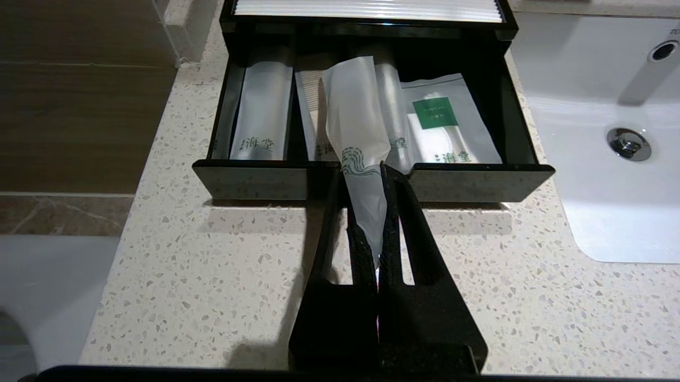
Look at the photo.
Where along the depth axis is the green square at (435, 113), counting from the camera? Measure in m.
roughly 0.262 meters

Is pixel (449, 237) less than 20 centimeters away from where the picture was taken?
no

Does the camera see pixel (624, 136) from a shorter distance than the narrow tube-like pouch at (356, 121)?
no

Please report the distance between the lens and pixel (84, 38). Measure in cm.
roughly 28.3 centimeters

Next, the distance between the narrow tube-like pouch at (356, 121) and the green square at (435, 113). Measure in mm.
roughly 132 millimeters

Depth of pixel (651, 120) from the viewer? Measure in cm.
roughly 50.0 centimeters

